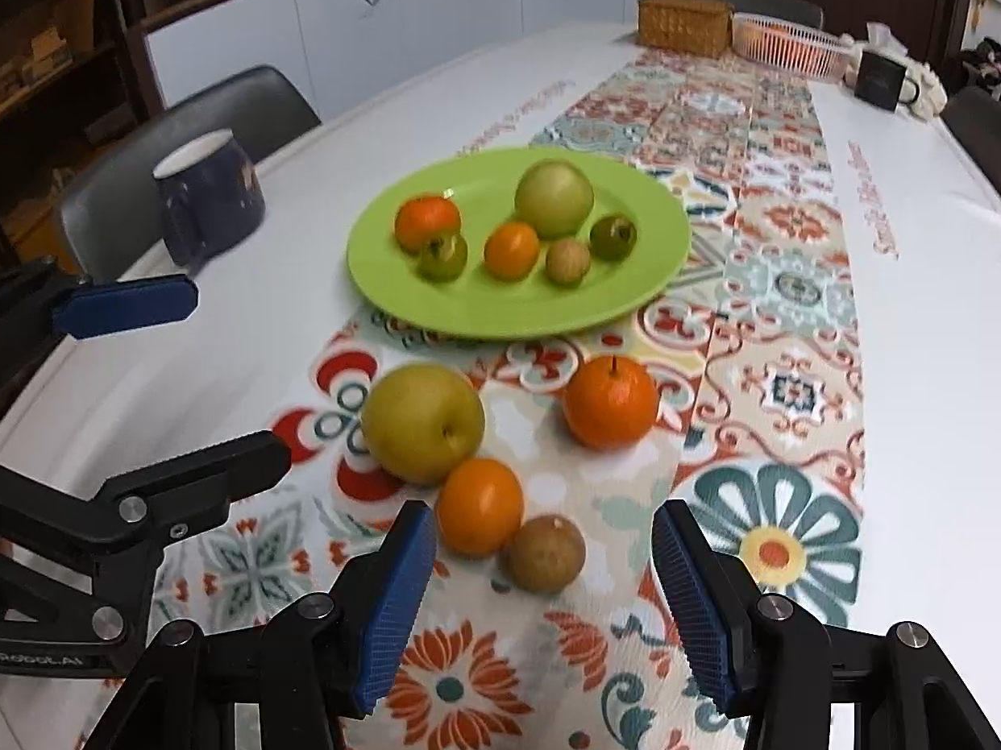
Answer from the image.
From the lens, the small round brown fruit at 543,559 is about 16.4 cm away.
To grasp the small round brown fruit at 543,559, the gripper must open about 2.6 cm.
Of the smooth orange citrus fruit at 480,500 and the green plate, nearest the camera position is the smooth orange citrus fruit.
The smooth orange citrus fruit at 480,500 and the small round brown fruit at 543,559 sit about 3.1 cm from each other.
